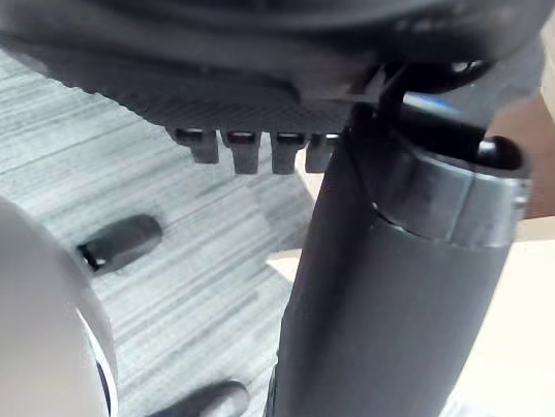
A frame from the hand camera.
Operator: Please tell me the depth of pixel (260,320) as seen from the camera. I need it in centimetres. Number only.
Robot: 58.8
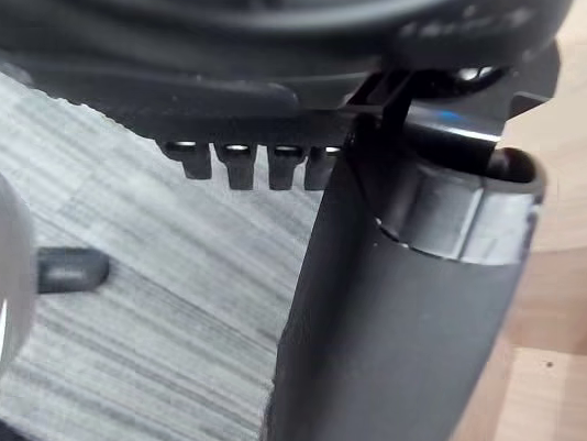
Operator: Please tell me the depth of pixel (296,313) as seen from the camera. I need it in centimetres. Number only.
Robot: 6.1
